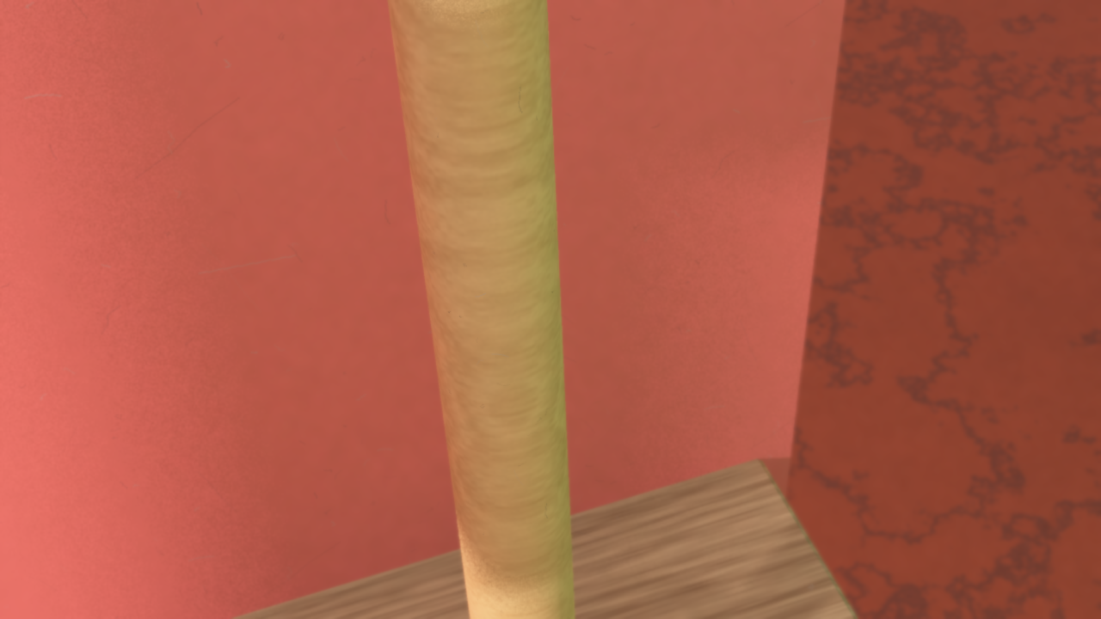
the spot at (x=453, y=586) observed depth:
42.1 centimeters
depth at the spot at (x=696, y=147):
35.7 centimeters
point-to-point distance the spot at (x=568, y=565)–the spot at (x=413, y=218):
11.4 centimeters
